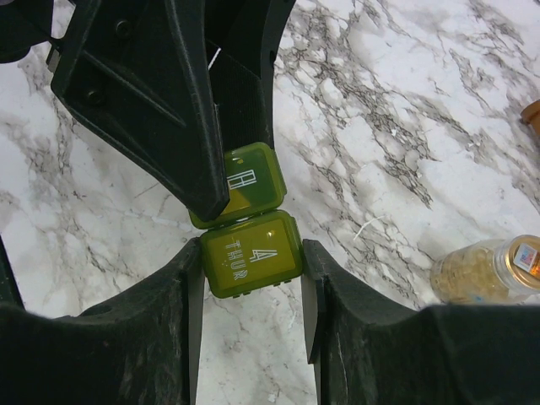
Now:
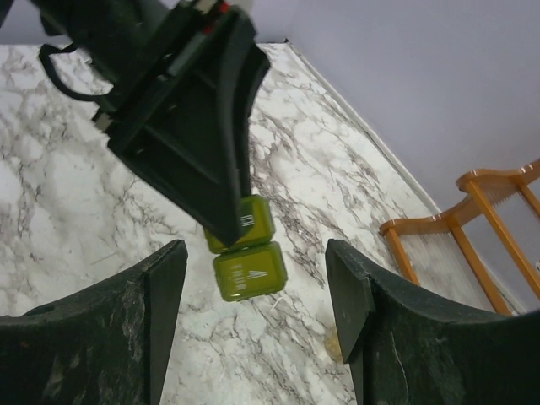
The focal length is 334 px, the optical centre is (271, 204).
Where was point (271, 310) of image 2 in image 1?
[354, 240]
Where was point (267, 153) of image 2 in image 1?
[343, 28]
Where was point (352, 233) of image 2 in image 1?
[475, 125]
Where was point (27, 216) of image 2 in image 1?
[66, 150]
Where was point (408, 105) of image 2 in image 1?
out of view
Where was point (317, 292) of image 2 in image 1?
[420, 212]
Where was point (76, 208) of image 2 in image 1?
hidden
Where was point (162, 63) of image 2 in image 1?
moved
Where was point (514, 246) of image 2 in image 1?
out of view
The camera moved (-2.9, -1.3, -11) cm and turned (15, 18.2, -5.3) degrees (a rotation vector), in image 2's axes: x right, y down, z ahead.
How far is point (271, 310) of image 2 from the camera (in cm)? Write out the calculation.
Same point in image 1: (354, 240)
Lens distortion: small
Corrected for the turn = (354, 240) rotated by (-15, -18.2, 5.3) degrees = (240, 335)
Shift in x = 240 - 271 = -31 px
Pixels from centre = 240 - 271 = -31 px
Depth = (focal length * move right - pixels from centre * move ahead) / shift = (334 * (-2.9) - (-31) * (-11)) / (-31) = (-968.6 - 341) / (-31) = -1309.6 / (-31) = 42.2 cm
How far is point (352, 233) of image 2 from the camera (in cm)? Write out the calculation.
Same point in image 1: (475, 125)
Lens distortion: small
Corrected for the turn = (475, 125) rotated by (-15, -18.2, 5.3) degrees = (348, 230)
Shift in x = 348 - 352 = -4 px, too small to triangulate
Depth: about 54.3 cm
